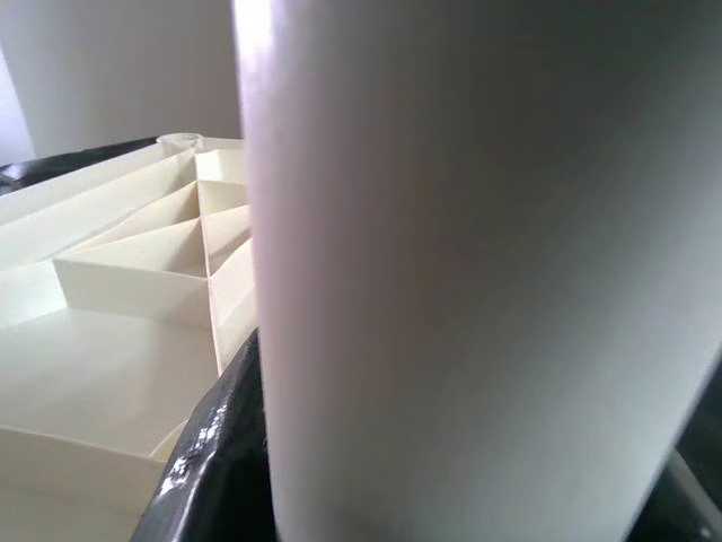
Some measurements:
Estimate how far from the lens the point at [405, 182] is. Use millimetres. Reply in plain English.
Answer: The point at [405, 182] appears at a camera distance of 43 mm.
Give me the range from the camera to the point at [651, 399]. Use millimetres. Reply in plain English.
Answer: The depth of the point at [651, 399] is 55 mm.
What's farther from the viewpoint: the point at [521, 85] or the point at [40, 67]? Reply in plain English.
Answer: Out of the point at [521, 85] and the point at [40, 67], the one further from the camera is the point at [40, 67].
